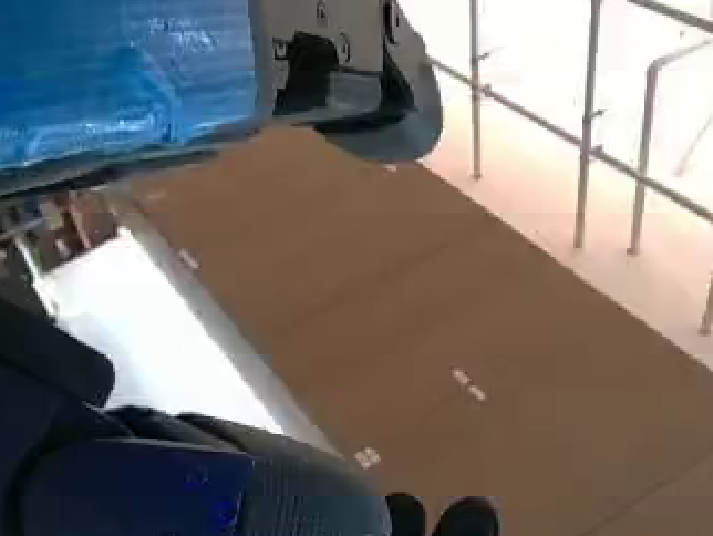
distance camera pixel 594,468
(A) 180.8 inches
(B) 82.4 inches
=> (B) 82.4 inches
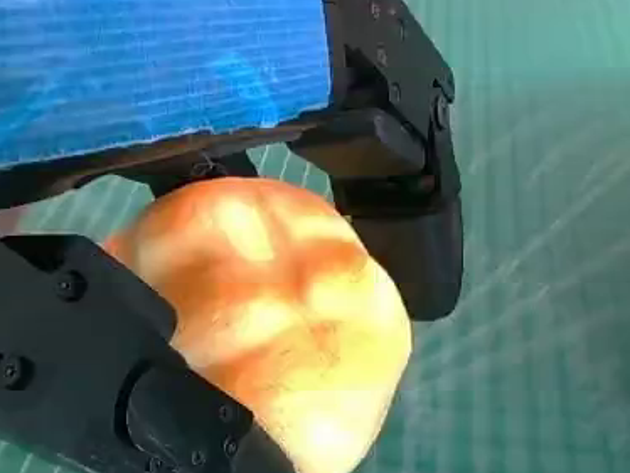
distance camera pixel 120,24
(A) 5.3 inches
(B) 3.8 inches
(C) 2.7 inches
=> (C) 2.7 inches
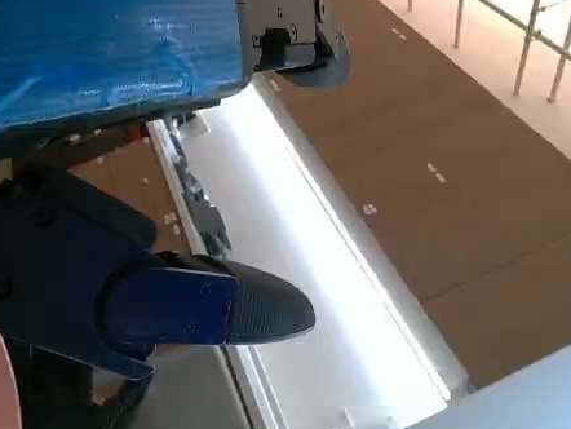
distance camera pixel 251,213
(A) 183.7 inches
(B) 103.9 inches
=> (B) 103.9 inches
